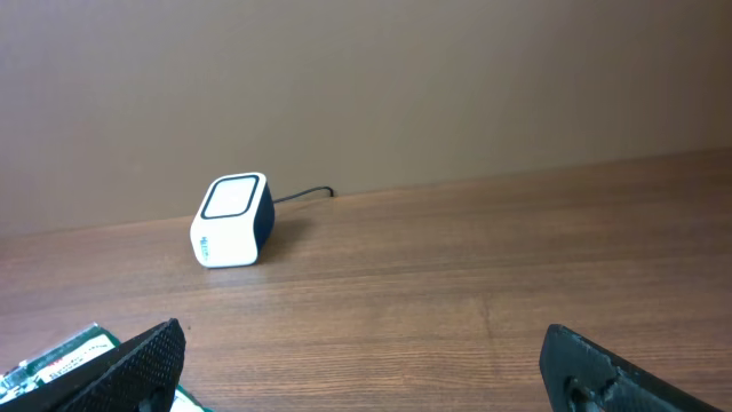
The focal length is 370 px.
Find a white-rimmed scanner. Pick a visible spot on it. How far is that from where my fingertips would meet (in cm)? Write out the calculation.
Where the fingertips would meet: at (361, 341), depth ~ 9.5 cm
White-rimmed scanner: at (232, 224), depth ~ 47.5 cm
Ahead = object depth - fingertip depth = 47.5 - 9.5 = 38.0 cm
Right of the fingertips ~ -16.6 cm
Down from the fingertips ~ -0.9 cm
Straight-line distance = sqrt(ahead**2 + right**2 + down**2) = sqrt(38.0**2 + (-16.6)**2 + (-0.9)**2) = 41.5 cm
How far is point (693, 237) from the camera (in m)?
0.390
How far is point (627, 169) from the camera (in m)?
0.555
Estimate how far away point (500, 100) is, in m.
0.560
